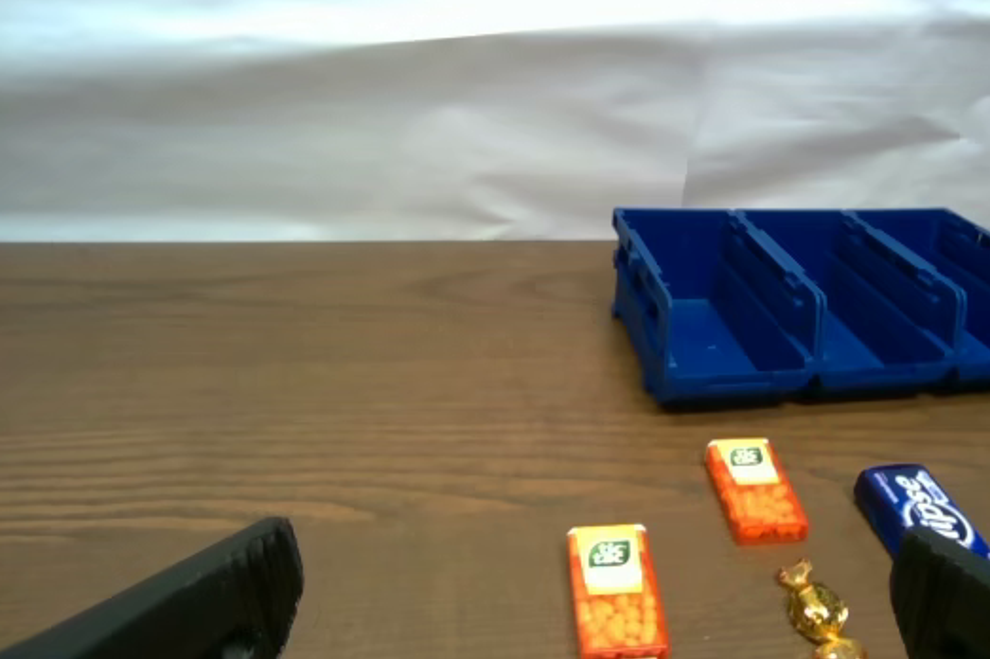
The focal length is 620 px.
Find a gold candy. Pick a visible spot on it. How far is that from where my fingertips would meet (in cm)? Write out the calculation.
Where the fingertips would meet: pixel (584, 562), depth ~ 9.6 cm
Gold candy: pixel (816, 606), depth ~ 27.5 cm
Ahead = object depth - fingertip depth = 27.5 - 9.6 = 17.9 cm
Right of the fingertips ~ 10.5 cm
Down from the fingertips ~ 8.7 cm
Straight-line distance = sqrt(ahead**2 + right**2 + down**2) = sqrt(17.9**2 + 10.5**2 + 8.7**2) = 22.5 cm
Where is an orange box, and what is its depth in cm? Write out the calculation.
Position in the image: (616, 589)
Edges: (573, 601), (658, 591)
Size in the image = sqrt((658 - 573)**2 + (601 - 591)**2) = 86 px
True size ~ 3.8 cm
Depth = focal length * true size / size in the image = 620 * 3.8 / 86 = 27.4 cm
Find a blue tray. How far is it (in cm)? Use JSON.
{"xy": [778, 303], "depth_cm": 41.0}
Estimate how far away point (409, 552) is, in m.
0.298
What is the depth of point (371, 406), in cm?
38.9
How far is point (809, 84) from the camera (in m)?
0.569
